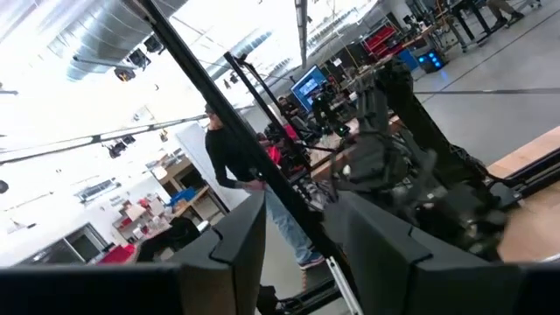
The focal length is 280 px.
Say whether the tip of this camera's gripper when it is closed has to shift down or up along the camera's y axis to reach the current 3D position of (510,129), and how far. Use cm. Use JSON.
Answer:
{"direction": "up", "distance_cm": 24.1}

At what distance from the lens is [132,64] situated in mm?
3343

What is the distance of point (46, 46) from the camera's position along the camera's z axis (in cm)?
206.2

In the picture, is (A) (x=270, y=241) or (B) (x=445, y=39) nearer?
(A) (x=270, y=241)

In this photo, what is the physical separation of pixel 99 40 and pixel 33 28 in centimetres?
48.0

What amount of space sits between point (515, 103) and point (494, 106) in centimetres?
22.3

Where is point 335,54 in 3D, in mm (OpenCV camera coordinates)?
(1013, -1788, 5046)

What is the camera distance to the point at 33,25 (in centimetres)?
185.1

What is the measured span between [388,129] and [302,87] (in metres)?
3.103

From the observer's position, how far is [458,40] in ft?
16.870

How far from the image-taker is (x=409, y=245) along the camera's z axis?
66mm

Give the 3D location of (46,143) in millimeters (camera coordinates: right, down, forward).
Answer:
(-2215, -114, 2685)

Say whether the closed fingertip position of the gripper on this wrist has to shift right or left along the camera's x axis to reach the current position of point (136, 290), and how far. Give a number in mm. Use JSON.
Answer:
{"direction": "left", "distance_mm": 28}

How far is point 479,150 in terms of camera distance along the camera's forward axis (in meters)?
2.512

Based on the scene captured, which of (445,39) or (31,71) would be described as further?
(445,39)

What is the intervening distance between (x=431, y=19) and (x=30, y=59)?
18.891ft

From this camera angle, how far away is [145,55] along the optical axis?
348.4 cm

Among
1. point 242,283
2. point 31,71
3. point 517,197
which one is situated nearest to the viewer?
point 242,283

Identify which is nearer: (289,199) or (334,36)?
(289,199)

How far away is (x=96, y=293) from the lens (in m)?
0.034

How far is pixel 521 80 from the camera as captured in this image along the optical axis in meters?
3.080

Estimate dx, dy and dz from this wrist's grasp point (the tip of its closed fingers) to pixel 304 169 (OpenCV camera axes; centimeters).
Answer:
(19.1, 9.1, 208.0)

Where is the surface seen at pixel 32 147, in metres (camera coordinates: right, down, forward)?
(-2.195, -0.067, 2.510)

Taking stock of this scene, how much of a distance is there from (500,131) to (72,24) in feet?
11.891

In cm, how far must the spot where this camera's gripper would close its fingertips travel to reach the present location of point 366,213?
2.9

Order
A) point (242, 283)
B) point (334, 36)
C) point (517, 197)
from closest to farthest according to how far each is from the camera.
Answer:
point (242, 283) < point (517, 197) < point (334, 36)

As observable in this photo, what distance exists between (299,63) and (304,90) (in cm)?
182.6
